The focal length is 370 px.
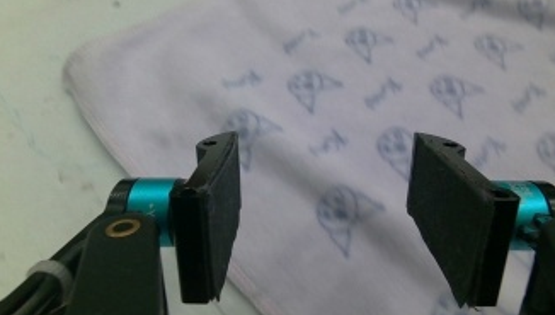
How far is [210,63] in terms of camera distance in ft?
0.715

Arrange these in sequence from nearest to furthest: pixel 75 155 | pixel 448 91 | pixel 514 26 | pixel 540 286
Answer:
pixel 540 286 → pixel 75 155 → pixel 448 91 → pixel 514 26

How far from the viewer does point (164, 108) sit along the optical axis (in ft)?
0.655

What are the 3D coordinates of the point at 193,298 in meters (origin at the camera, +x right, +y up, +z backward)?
(-0.017, -0.028, -0.076)

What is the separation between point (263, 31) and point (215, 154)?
0.534 ft

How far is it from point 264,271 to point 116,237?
9.4 centimetres

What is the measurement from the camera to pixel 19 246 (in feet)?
0.520

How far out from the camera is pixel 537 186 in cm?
7.9

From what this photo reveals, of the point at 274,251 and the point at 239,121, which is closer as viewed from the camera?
the point at 274,251

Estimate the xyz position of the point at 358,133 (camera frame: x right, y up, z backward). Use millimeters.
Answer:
(42, 12, -189)

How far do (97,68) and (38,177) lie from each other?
7.3 centimetres

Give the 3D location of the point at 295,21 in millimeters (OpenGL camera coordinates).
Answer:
(12, 90, -240)

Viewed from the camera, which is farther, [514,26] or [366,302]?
[514,26]

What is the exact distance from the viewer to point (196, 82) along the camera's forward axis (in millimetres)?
209

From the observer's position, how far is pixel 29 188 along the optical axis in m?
0.174

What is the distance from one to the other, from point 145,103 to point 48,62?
0.072 metres

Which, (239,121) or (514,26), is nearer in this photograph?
(239,121)

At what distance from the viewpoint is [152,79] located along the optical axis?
21.1cm

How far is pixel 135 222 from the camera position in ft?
0.232

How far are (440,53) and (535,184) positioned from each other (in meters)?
0.165

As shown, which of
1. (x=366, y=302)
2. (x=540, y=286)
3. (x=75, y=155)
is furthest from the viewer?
(x=75, y=155)

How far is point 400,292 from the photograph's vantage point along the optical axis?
0.481 feet

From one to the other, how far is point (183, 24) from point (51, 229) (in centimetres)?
14.4
